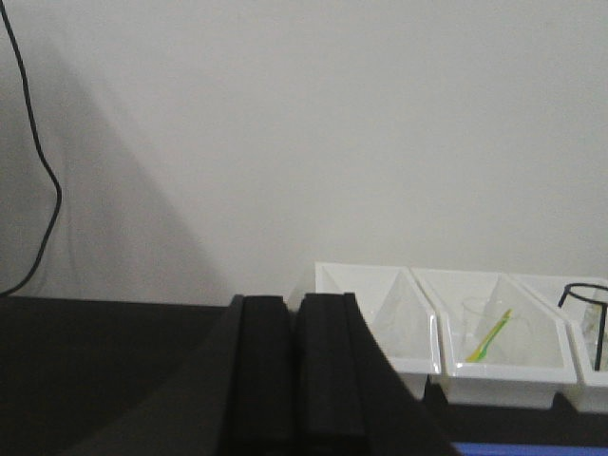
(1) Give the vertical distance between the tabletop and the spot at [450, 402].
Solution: 0.00 meters
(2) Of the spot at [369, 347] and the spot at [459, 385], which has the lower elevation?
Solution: The spot at [459, 385]
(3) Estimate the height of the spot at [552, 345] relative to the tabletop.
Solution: 0.08 meters
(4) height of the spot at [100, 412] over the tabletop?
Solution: 0.00 meters
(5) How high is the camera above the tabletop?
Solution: 0.36 meters
